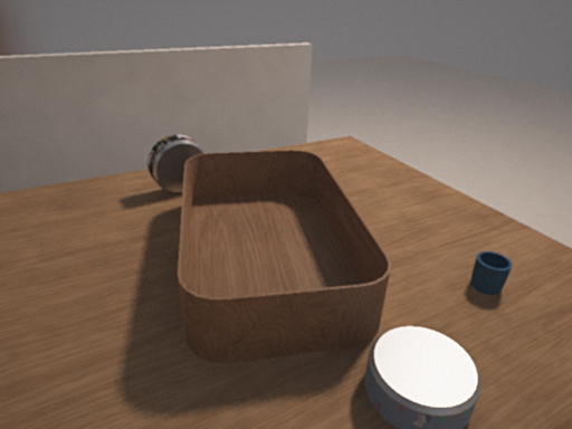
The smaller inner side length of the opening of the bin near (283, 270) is 18.5 cm.
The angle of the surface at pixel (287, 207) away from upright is 90°.
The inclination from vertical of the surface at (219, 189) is 0°.
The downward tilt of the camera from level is 30°.
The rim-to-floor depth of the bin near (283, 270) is 6.9 cm.
